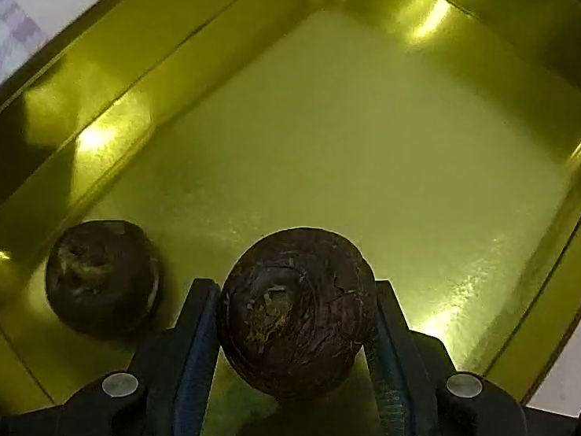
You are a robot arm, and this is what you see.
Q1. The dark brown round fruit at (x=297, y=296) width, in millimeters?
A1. Just about 34 mm.

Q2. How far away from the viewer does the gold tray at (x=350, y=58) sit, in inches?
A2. It's roughly 7.8 in from the lens.

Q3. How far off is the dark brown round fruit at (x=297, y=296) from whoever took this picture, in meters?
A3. 0.102 m from the camera.

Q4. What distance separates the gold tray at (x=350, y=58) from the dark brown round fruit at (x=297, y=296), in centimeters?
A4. I get 12.3 cm.

